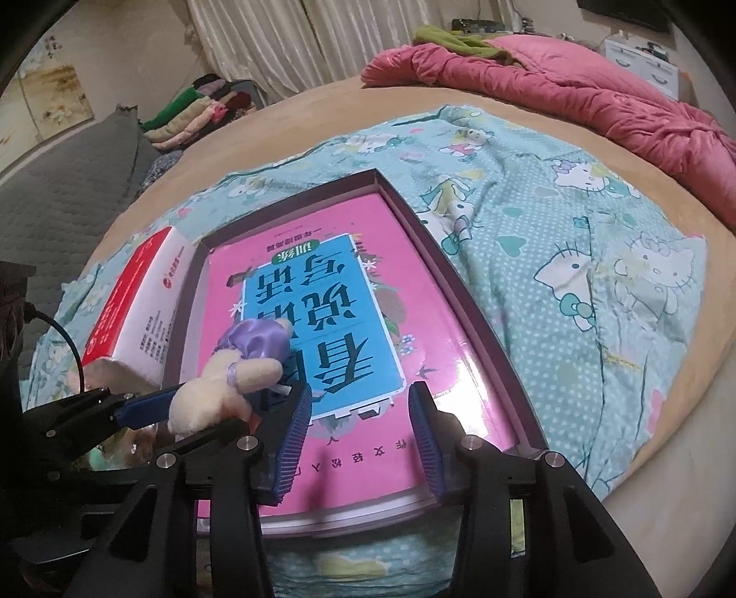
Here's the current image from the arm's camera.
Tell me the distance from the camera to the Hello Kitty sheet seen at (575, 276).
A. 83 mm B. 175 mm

B

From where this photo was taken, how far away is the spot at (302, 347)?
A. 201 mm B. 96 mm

A

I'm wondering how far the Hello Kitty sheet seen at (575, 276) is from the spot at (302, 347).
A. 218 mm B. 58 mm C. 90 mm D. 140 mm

A

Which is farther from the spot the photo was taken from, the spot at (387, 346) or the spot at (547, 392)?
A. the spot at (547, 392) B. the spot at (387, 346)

B

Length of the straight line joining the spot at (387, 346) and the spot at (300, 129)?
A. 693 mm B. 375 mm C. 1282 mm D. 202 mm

A

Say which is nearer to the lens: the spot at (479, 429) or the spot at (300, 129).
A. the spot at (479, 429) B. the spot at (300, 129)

A

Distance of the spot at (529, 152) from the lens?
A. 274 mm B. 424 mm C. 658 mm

A

